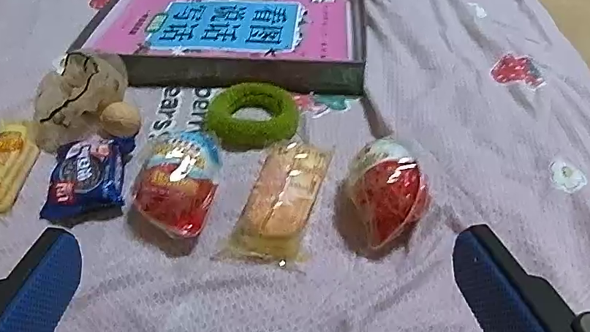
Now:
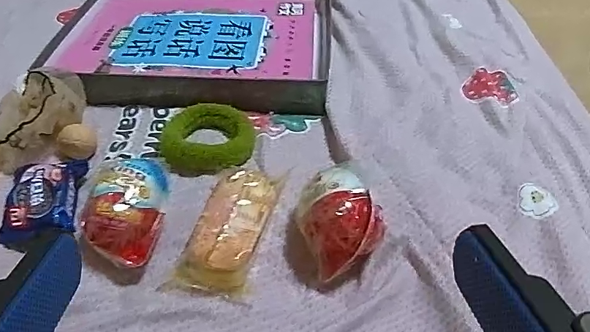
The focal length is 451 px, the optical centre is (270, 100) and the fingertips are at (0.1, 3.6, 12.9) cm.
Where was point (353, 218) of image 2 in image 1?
[404, 185]
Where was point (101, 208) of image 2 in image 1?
[157, 179]
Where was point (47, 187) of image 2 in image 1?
[95, 162]
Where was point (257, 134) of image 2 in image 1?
[300, 113]
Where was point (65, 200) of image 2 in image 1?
[113, 174]
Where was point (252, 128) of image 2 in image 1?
[295, 107]
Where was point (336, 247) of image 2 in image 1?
[387, 214]
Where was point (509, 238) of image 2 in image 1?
[543, 209]
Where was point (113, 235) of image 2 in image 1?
[168, 205]
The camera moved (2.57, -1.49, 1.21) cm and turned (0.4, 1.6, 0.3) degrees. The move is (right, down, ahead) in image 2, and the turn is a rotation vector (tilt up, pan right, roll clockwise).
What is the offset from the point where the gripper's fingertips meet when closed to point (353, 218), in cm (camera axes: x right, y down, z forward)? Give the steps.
Match in image 1: (404, 185)
Lens distortion: too large to triangulate
Depth by eye ≈ 25.1 cm
Right of the camera ≈ 4.8 cm
Down from the camera ≈ 6.8 cm
Offset = (right, down, depth) - fingertips = (4.8, 6.8, 25.1) - (0.1, 3.6, 12.9) = (4.7, 3.2, 12.2) cm
Between the fingers? no
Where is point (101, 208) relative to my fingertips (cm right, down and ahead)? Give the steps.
Match in image 1: (157, 179)
Lens distortion: too large to triangulate
Depth by eye ≈ 25.4 cm
Right of the camera ≈ -10.2 cm
Down from the camera ≈ 6.6 cm
Offset = (right, down, depth) - fingertips = (-10.2, 6.6, 25.4) - (0.1, 3.6, 12.9) = (-10.3, 3.0, 12.5) cm
Between the fingers? no
